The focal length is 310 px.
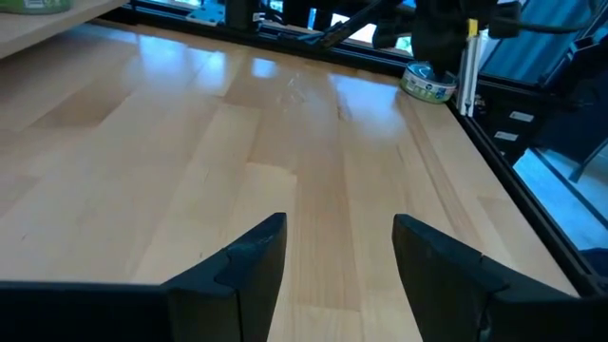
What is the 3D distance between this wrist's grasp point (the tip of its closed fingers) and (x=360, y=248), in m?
0.132

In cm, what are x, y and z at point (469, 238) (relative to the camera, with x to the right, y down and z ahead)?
(14.1, 5.6, 26.4)

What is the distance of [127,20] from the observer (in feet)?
1.551

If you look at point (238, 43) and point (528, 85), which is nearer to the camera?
point (238, 43)

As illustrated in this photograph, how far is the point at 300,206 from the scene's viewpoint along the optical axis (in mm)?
253

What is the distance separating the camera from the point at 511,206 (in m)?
0.312

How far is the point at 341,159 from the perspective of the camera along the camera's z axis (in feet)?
1.030

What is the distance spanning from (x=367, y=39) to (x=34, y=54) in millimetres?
485

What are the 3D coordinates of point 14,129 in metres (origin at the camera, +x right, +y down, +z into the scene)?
(-0.242, -0.037, 0.252)

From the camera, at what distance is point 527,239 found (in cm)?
27.8

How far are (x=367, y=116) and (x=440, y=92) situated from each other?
149mm

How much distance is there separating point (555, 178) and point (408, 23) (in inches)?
69.29

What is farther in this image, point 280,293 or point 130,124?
point 130,124

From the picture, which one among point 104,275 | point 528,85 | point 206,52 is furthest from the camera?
point 528,85

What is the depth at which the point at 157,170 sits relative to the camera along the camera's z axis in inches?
9.85

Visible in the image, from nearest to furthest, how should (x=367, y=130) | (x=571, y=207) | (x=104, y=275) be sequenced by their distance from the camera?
1. (x=104, y=275)
2. (x=367, y=130)
3. (x=571, y=207)

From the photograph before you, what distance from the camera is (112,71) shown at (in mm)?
354

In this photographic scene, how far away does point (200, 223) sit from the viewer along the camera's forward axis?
0.220 meters

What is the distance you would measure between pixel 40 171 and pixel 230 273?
0.800 ft

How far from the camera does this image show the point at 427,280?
3.07 inches

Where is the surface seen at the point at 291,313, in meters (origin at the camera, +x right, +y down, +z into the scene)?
(-0.009, 0.083, 0.184)

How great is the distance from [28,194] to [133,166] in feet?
0.219

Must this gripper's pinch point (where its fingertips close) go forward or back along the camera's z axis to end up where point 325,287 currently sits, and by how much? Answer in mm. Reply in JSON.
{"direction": "forward", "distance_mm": 92}

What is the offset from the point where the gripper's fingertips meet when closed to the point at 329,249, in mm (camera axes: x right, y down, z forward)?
(6, 36, 116)

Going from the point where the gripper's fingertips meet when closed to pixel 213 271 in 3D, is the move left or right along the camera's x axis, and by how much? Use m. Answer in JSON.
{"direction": "left", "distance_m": 0.030}
